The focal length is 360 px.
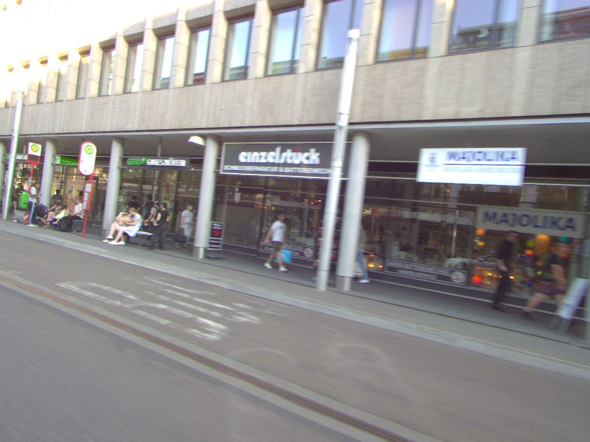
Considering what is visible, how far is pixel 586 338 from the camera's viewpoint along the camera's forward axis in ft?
20.9

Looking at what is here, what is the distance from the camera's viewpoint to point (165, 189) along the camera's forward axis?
2445 centimetres

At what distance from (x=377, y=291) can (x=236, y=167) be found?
544 cm

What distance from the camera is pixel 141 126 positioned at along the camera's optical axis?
13134 mm

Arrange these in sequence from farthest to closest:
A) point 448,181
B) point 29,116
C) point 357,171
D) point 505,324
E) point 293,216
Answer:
1. point 29,116
2. point 293,216
3. point 357,171
4. point 448,181
5. point 505,324

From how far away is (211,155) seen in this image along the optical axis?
11.6 meters

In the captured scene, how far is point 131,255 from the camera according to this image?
33.2 ft

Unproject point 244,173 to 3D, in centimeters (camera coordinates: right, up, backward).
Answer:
(-150, 137, -1104)

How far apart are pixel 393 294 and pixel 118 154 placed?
11535 millimetres

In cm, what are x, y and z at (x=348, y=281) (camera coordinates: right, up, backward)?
(131, -144, -885)

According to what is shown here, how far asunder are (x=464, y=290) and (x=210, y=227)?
799 centimetres

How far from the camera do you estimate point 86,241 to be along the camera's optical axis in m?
12.5

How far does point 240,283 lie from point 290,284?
1424mm

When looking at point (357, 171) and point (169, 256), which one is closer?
point (357, 171)

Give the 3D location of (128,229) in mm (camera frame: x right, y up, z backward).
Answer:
(-5748, -289, -12828)

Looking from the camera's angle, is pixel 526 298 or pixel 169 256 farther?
pixel 169 256

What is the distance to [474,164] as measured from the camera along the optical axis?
7.67 m

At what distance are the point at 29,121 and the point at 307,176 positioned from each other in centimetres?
1530

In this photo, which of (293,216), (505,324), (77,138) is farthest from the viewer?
(77,138)

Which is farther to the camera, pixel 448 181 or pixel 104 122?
pixel 104 122

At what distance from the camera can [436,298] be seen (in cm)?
960

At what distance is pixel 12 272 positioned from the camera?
744cm

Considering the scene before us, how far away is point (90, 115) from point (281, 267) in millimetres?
10136
